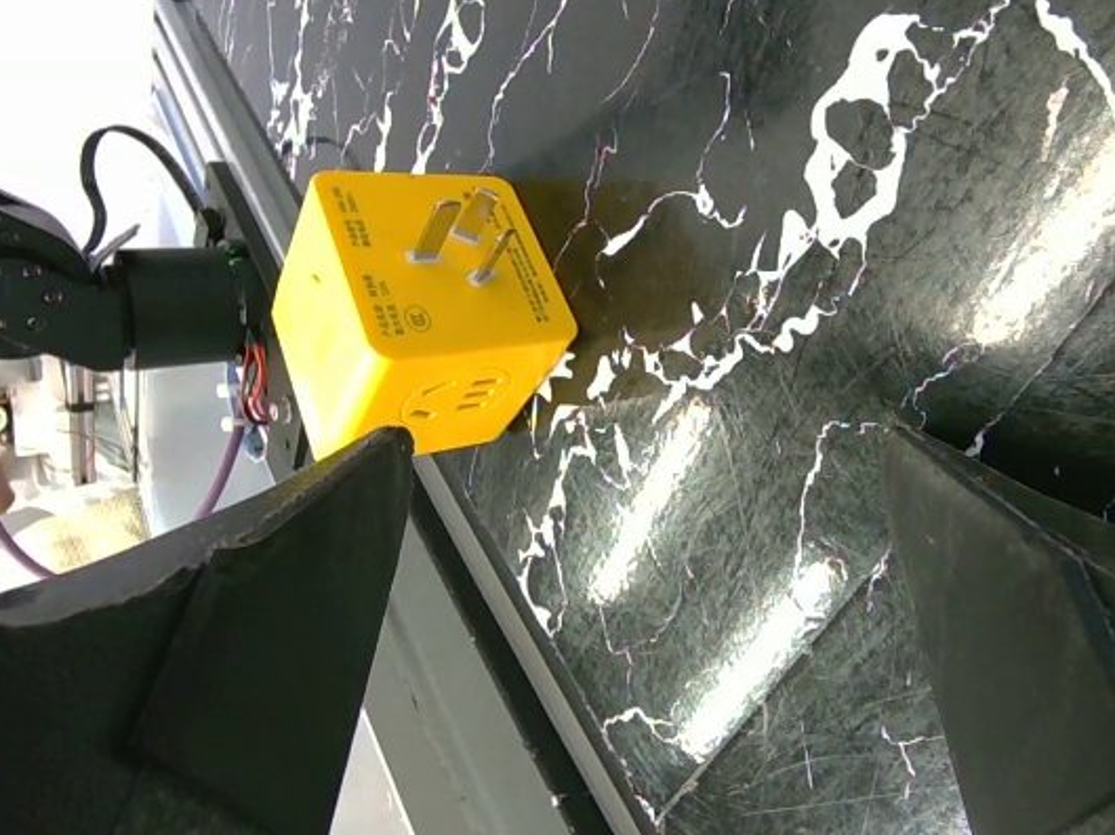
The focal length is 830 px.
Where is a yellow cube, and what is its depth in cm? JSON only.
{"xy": [419, 310], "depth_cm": 20.3}
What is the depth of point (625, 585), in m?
0.222
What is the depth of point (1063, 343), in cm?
12.8
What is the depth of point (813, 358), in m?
0.166
